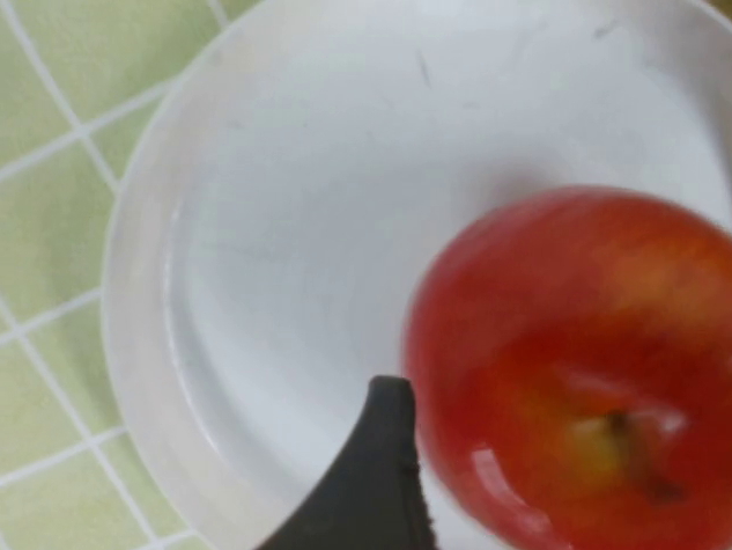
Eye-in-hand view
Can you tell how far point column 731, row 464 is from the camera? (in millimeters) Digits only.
123
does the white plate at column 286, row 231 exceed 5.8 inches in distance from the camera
yes
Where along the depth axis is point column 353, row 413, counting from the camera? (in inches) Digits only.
8.2
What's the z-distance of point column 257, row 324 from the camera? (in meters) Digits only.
0.203
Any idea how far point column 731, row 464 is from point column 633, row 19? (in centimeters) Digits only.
10.6
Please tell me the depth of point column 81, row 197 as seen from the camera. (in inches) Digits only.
7.9
